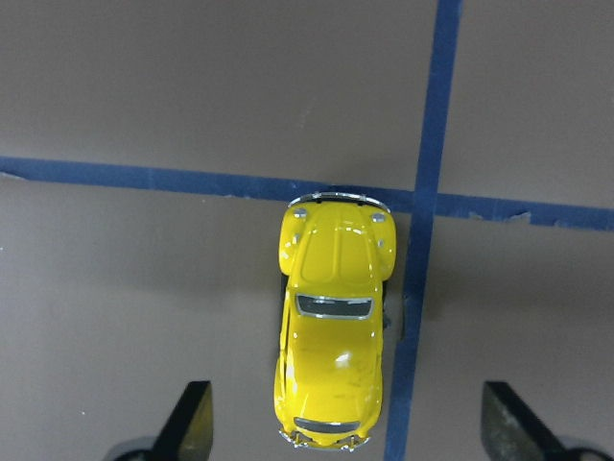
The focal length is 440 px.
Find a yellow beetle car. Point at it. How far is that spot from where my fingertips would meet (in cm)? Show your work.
Where the fingertips would meet: at (344, 391), depth ≈ 16.0 cm
Yellow beetle car: at (331, 335), depth ≈ 16.7 cm
Forward = object depth − fingertip depth = 16.7 − 16.0 = 0.7 cm
Right of the fingertips ≈ -0.4 cm
Down from the fingertips ≈ -1.9 cm
Straight-line distance = √(forward² + right² + down²) = √(0.7² + (-0.4)² + (-1.9)²) = 2.1 cm
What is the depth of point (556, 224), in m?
0.193
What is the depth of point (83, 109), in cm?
19.4
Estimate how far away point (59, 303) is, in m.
0.208
